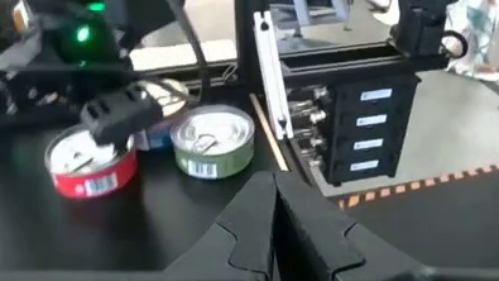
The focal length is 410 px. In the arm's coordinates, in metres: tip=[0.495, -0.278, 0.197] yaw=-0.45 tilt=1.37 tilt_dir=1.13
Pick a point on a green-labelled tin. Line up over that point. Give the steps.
Green-labelled tin: at (212, 141)
Spot straight below the gripper: below the image
Error right in the image ≈ -0.044 m
Error up in the image ≈ 0.262 m
Image right, in the arm's axes = (cos(yaw), sin(yaw)) = (cos(-0.45), sin(-0.45)) = (0.900, -0.435)
Image up, in the arm's axes = (-sin(yaw), cos(yaw)) = (0.435, 0.900)
Move = error right · image right + error up · image up = -0.044 · (0.900, -0.435) + 0.262 · (0.435, 0.900) = (0.074, 0.255) m
Goal = tip + move = (0.495, -0.278) + (0.074, 0.255) = (0.569, -0.023) m
Length of the move = √(0.074² + 0.255²) = 0.266 m
Lined up before the move (within 0.02 m)? 0.266 ≥ 0.02, so no
